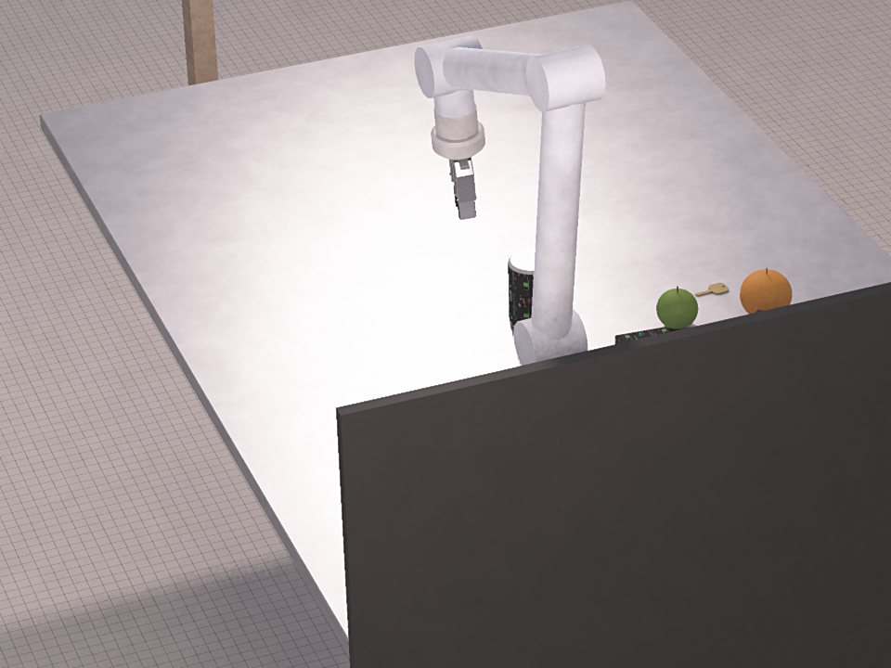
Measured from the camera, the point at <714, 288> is 4.97 metres away.
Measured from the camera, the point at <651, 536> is 4.25 metres away.
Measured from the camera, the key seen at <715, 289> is 4.96 metres away.
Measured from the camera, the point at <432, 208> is 5.22 metres away.
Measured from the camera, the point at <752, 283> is 4.85 metres away.
